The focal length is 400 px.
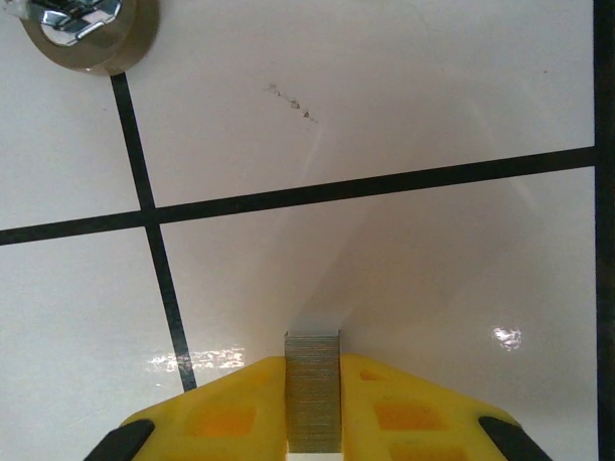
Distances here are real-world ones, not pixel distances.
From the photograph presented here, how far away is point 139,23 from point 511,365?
0.363 ft

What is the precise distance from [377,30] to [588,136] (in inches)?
1.86

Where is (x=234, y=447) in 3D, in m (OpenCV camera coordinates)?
(-0.011, 0.031, 0.057)

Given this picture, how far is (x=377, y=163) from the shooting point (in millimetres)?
86

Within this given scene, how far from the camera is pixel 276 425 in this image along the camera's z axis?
0.215 ft

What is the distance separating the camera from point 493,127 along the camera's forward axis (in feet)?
0.267

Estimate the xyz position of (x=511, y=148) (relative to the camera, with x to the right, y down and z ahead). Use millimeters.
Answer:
(42, -17, 82)

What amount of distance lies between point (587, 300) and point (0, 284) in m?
0.146

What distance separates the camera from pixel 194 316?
0.328ft

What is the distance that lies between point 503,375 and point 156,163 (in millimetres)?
95

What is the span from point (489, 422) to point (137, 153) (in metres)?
0.089

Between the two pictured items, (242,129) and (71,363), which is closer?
(242,129)

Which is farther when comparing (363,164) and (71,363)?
(71,363)

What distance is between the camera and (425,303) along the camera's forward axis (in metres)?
0.091

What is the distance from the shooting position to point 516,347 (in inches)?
3.57

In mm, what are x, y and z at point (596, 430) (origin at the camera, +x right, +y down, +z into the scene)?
(67, 47, 92)

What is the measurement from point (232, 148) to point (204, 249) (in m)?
0.025

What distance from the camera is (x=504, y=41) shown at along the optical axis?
0.078 metres

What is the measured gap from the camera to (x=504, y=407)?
3.71 inches

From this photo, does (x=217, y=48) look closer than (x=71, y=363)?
Yes

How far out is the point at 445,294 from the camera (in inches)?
3.55
